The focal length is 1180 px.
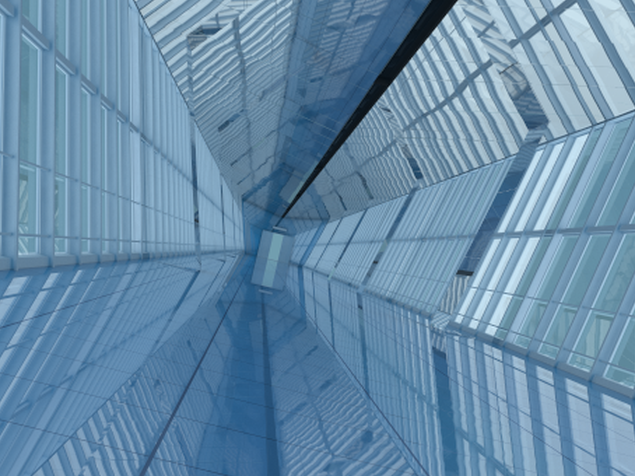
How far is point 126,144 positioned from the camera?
2120cm

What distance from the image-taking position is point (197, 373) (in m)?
6.65

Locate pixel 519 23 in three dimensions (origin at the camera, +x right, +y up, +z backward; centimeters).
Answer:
(235, 240, -1367)

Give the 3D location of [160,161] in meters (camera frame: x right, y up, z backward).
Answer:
(-3.05, 1.46, -23.71)

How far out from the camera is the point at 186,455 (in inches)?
166

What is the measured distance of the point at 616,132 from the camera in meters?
39.6

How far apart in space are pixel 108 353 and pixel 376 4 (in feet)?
27.5

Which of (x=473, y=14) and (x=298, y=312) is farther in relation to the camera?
(x=298, y=312)

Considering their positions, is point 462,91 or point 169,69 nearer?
point 462,91

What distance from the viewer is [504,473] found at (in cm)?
570

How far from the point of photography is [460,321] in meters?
24.0

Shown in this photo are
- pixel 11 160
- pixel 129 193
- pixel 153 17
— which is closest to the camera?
pixel 11 160

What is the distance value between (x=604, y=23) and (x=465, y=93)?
262 inches

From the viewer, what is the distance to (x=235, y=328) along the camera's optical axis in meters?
10.7

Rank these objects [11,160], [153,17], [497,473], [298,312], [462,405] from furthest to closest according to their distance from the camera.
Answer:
[153,17]
[298,312]
[11,160]
[462,405]
[497,473]

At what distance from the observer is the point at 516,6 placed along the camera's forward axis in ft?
41.7

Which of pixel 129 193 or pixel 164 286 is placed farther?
pixel 129 193

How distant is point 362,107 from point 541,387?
11350mm

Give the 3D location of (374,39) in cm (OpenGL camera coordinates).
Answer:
(77, 260, -1615)

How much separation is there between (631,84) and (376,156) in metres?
16.2

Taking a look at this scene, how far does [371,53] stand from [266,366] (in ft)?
32.4

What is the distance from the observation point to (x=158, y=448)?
4.20 meters

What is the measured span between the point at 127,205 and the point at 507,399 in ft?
39.8
